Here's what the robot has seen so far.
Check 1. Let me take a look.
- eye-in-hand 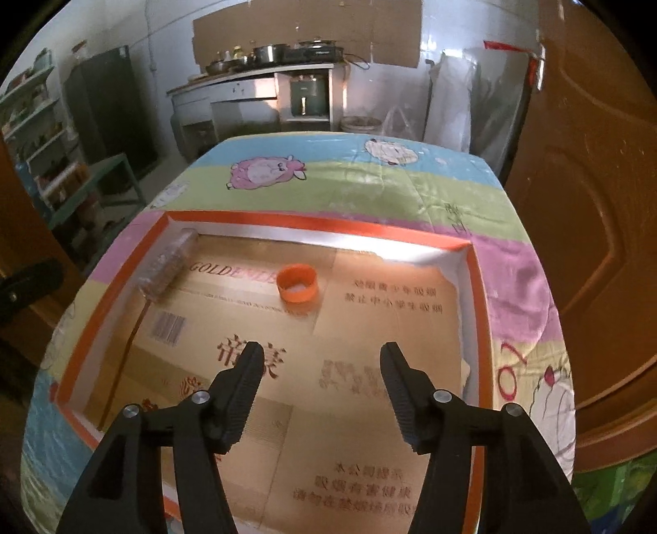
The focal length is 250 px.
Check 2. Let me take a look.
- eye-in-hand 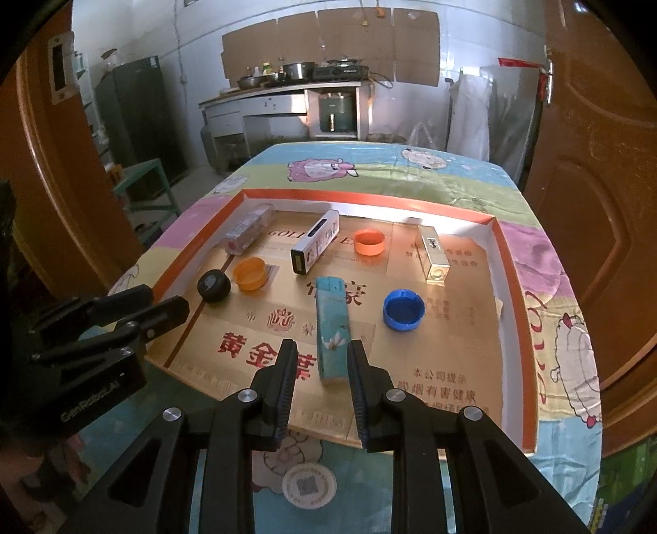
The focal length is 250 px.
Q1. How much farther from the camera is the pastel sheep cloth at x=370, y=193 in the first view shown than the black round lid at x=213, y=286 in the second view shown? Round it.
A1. 7cm.

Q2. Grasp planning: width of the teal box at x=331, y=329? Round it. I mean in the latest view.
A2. Approx. 2cm.

